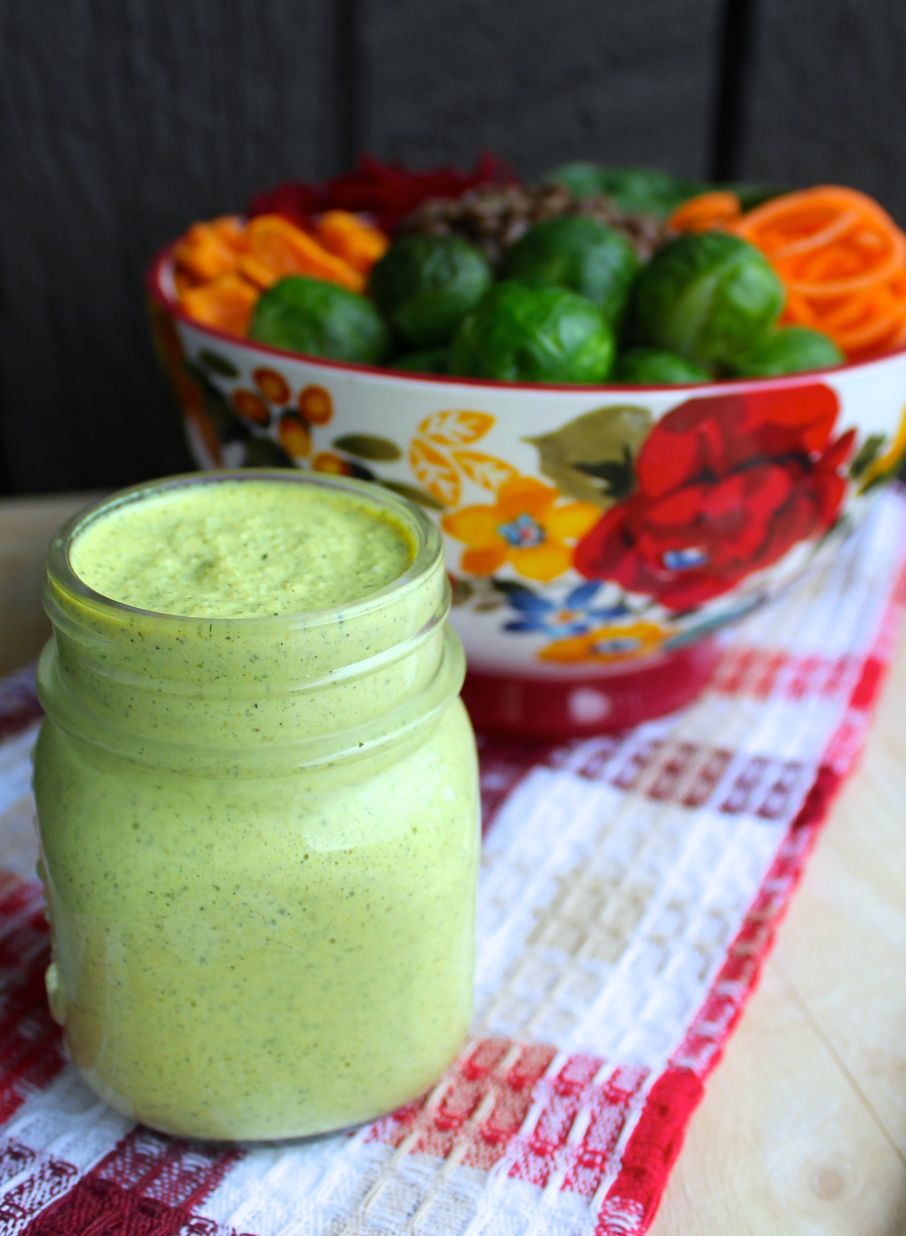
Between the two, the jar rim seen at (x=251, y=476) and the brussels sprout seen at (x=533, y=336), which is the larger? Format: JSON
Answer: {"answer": "jar rim"}
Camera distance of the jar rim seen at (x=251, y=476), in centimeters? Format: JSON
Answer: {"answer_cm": 35.0}
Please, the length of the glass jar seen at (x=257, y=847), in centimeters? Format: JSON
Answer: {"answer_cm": 11.8}
